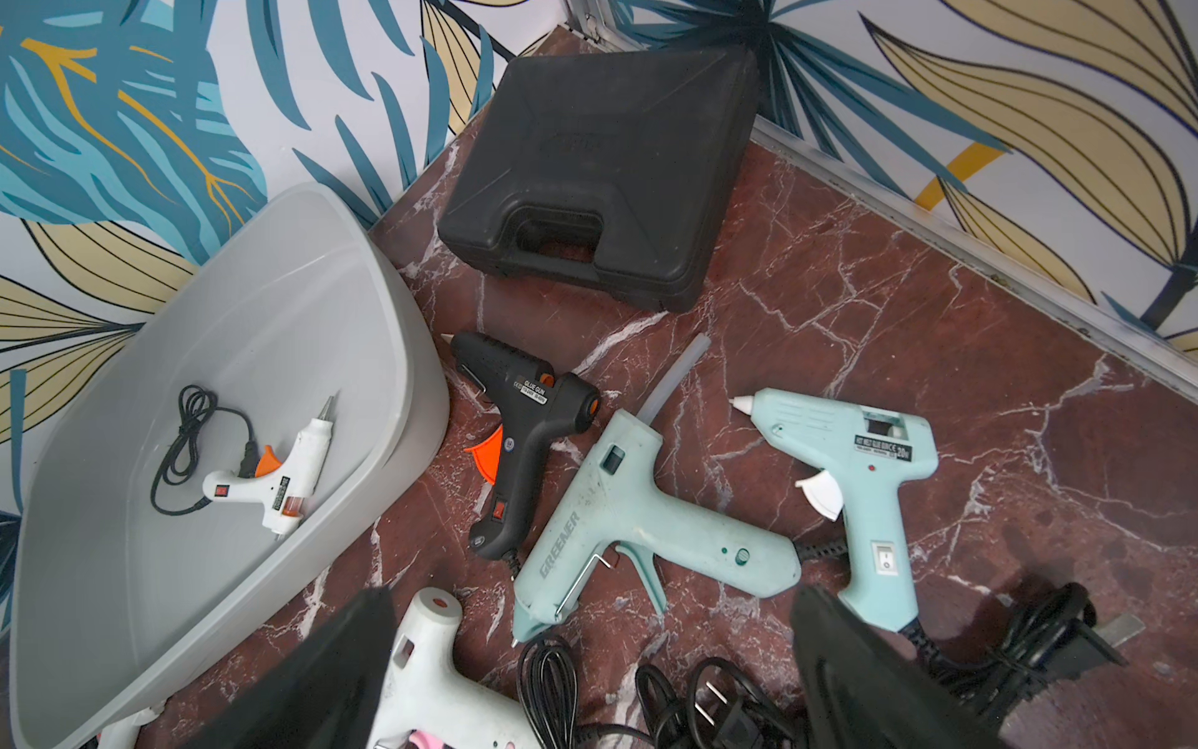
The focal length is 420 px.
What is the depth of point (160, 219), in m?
0.415
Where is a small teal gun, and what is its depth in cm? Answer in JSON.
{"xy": [871, 448], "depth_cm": 24.6}
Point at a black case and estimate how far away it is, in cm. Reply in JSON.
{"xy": [613, 138], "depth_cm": 32.6}
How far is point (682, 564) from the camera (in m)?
0.269
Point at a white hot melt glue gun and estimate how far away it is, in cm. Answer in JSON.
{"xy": [281, 485], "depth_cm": 40.2}
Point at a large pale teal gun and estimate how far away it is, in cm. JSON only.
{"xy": [613, 508], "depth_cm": 27.9}
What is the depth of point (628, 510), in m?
0.278
